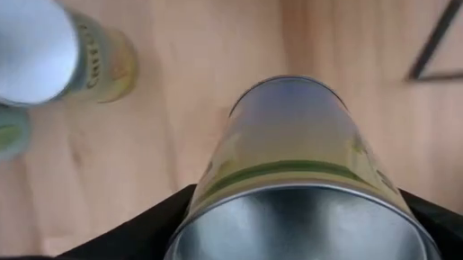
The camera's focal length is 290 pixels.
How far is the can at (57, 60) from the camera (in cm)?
15.9
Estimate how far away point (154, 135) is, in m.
0.270
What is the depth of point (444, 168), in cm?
28.9
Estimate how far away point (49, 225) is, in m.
0.276
